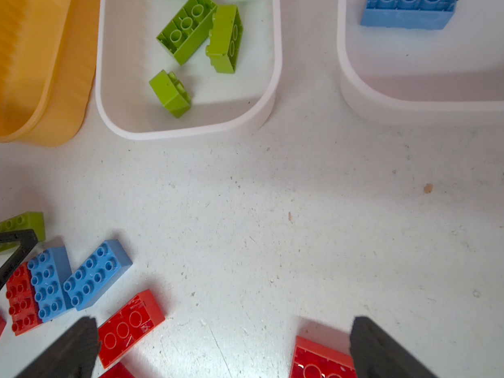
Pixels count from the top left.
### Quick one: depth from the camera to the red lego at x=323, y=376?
~20.1 centimetres

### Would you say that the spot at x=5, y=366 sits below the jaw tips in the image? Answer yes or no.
Yes

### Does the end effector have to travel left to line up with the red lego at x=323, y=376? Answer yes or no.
No

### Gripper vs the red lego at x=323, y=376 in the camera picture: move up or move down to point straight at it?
Down

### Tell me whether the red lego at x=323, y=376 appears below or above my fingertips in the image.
Below

